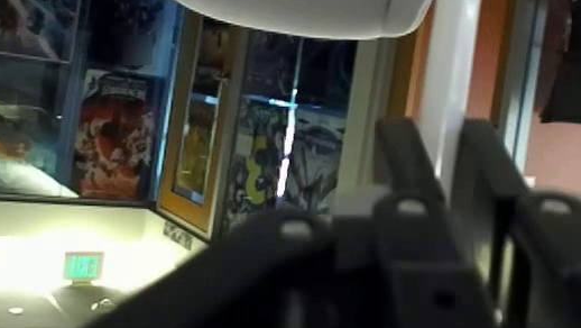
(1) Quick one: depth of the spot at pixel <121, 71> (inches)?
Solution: 251.7 in
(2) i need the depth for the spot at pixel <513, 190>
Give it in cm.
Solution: 13.8 cm
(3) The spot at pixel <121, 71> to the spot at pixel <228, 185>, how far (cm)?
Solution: 153.5 cm
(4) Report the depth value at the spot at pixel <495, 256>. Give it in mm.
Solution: 142 mm
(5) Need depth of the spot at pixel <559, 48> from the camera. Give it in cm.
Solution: 365.1 cm
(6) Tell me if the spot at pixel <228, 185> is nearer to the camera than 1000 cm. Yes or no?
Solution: yes
